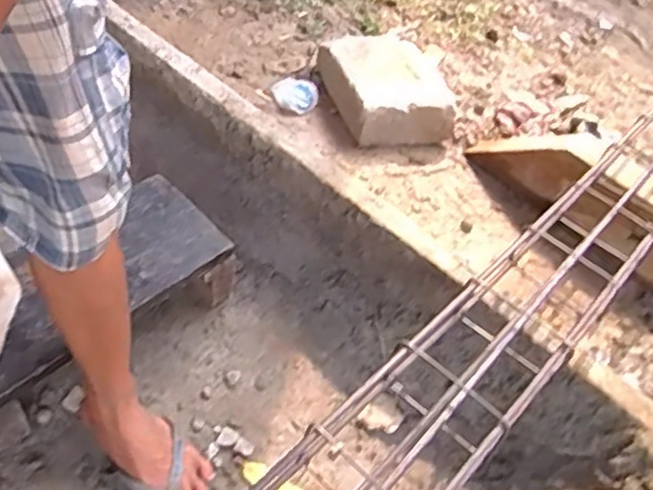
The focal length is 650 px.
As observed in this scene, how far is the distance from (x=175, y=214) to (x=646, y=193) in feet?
2.556

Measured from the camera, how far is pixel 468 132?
4.487ft

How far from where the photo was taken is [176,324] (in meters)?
1.083

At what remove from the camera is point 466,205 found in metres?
1.236

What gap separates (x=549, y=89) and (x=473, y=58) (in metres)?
0.188

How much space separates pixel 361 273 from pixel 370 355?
0.131 meters

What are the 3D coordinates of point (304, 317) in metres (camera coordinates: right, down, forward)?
(-0.037, 0.118, 1.074)

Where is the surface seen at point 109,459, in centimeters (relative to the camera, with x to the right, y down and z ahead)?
(-30.4, 29.7, 91.1)

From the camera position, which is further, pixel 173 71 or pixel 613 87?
pixel 613 87

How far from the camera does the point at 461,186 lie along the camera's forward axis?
1272 mm

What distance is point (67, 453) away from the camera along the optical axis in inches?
36.25

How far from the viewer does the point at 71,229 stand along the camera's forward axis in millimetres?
623

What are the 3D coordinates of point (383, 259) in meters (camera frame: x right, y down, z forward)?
(0.089, 0.022, 1.036)

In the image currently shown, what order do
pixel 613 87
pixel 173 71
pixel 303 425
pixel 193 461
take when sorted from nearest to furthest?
pixel 193 461
pixel 303 425
pixel 173 71
pixel 613 87

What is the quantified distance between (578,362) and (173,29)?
3.569 ft

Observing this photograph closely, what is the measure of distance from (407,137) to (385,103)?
0.265 ft

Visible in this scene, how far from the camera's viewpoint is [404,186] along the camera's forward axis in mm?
1229

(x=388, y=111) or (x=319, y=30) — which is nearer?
(x=388, y=111)

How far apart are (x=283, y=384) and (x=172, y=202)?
0.336 meters

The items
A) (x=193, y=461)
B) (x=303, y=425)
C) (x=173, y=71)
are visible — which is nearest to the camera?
(x=193, y=461)

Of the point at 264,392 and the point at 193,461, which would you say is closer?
the point at 193,461

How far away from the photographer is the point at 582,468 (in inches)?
35.21

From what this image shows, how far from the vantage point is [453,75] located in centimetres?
149.3
